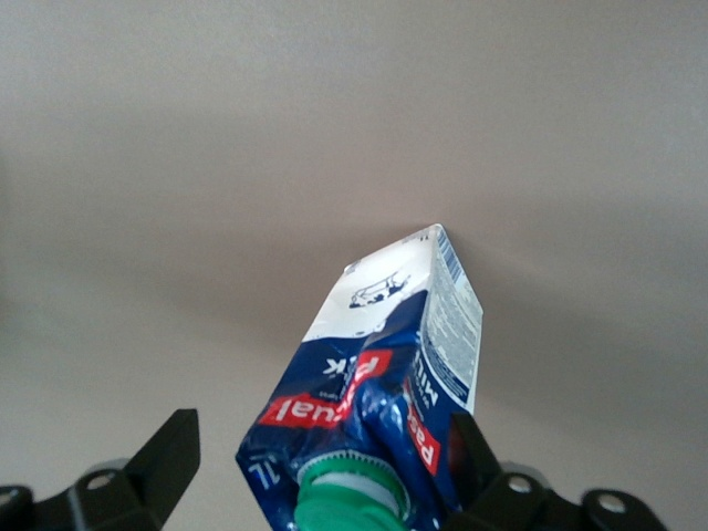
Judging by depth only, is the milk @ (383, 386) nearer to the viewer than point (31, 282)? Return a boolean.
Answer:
True
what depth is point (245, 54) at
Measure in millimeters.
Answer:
~266 mm.
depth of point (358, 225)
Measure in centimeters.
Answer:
~28.7 cm.
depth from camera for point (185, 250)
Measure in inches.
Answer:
~12.7 in.
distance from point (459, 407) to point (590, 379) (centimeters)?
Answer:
~16.3 cm.
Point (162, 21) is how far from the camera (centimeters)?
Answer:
~27.0 cm.
